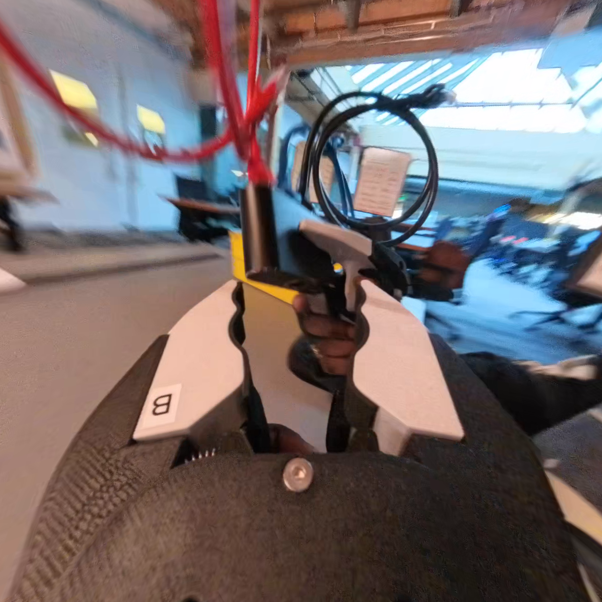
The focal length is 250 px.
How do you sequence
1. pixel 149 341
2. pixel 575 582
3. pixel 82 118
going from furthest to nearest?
pixel 149 341, pixel 82 118, pixel 575 582

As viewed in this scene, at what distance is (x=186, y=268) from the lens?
610 mm

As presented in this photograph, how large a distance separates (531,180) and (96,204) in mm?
7425

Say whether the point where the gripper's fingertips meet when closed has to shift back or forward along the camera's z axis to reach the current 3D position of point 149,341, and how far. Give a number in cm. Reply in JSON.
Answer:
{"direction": "forward", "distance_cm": 16.4}

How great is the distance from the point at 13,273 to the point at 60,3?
515.7cm

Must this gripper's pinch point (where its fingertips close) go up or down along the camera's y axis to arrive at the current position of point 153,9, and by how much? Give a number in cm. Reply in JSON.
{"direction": "up", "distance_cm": 437.8}

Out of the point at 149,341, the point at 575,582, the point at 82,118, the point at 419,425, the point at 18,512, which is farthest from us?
the point at 149,341

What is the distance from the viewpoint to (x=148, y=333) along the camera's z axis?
32.2 centimetres

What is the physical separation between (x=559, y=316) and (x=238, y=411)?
4.08 metres

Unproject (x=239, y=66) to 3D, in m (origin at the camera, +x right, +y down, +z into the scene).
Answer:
(-0.865, -3.295, 3.546)

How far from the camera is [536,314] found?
3.14 m

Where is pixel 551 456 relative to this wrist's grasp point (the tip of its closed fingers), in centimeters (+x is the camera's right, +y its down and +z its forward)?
(15.0, 10.3, 0.7)

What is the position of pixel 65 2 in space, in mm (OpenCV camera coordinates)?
(-2939, -3729, 3154)

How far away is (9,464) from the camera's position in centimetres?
15.9

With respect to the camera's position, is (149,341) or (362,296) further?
(149,341)

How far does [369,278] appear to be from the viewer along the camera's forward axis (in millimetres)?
193

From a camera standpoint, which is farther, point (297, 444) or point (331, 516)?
point (297, 444)

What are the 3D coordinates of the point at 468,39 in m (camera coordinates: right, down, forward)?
(2.001, -3.111, 3.011)

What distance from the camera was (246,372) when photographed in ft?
0.25

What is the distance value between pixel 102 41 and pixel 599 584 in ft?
19.19

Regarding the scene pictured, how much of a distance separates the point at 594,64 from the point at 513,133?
2034mm

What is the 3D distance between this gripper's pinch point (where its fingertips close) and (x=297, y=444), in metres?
0.11

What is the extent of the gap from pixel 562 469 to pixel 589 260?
543 mm

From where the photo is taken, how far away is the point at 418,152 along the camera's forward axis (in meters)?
4.92

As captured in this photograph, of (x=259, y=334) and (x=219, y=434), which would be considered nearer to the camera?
(x=219, y=434)

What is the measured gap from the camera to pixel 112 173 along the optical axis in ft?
13.48

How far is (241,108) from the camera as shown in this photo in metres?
0.13
